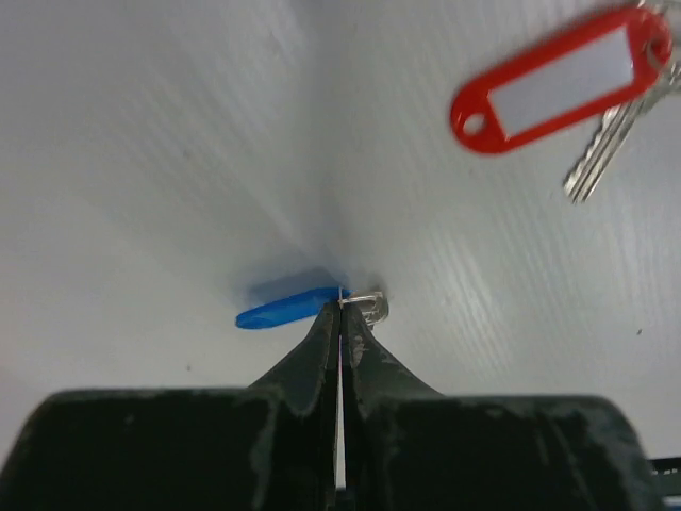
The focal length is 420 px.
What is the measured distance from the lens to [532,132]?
10.7cm

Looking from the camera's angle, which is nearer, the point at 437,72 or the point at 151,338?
the point at 437,72

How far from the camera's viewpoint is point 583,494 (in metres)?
0.03

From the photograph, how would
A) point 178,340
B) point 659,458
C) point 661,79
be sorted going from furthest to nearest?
1. point 659,458
2. point 178,340
3. point 661,79

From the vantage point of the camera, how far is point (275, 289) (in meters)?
0.16

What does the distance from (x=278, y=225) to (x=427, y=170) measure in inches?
2.07

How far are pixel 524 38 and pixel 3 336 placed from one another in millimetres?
264

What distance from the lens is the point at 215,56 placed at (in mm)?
104

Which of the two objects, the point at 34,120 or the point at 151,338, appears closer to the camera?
the point at 34,120

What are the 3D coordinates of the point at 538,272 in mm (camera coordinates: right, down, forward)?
(66, 6, 143)

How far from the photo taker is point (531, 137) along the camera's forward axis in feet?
0.35

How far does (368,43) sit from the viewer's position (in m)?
0.10

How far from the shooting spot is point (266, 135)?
0.12 m

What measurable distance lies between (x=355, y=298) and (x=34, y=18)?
12.4 cm

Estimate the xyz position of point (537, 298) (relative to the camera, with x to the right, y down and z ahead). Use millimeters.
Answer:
(70, 16, 153)

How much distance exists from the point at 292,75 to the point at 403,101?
0.096 feet

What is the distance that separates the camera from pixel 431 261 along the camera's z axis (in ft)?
0.47
